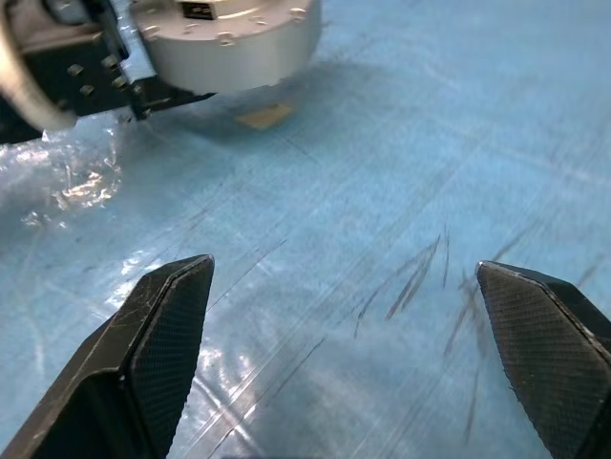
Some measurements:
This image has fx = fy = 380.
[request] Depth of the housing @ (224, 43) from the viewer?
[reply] 15.5 cm
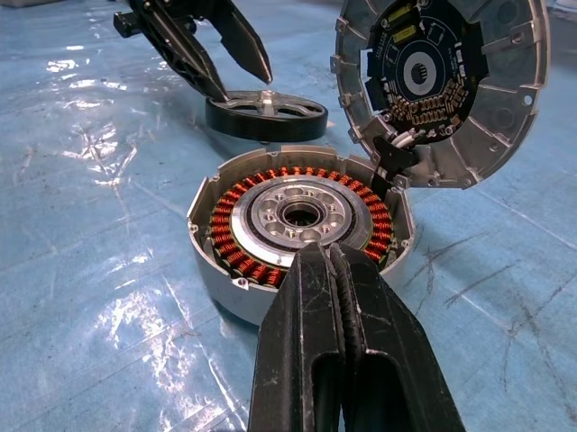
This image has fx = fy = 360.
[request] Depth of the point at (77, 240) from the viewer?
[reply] 18.6 cm
